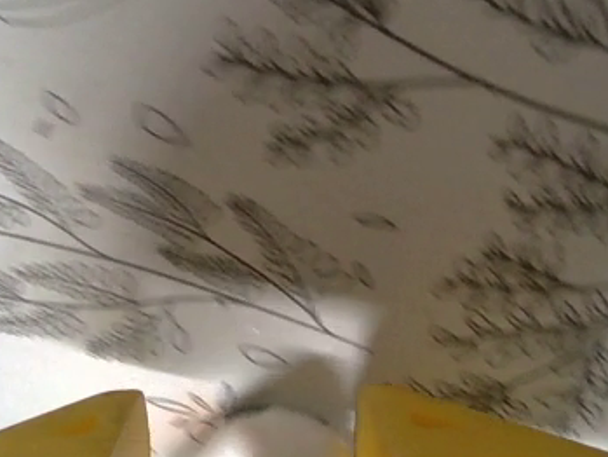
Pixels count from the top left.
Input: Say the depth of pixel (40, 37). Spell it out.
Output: Eight centimetres
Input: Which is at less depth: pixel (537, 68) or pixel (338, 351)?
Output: Pixel (537, 68)
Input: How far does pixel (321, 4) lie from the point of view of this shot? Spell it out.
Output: Seven centimetres
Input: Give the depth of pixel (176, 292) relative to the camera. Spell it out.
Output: Ten centimetres
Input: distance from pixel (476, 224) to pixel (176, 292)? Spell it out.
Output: Four centimetres
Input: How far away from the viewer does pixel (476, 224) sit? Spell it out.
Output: Nine centimetres
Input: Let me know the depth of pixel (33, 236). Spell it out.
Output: Nine centimetres
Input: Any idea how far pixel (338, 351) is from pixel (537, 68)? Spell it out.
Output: Five centimetres
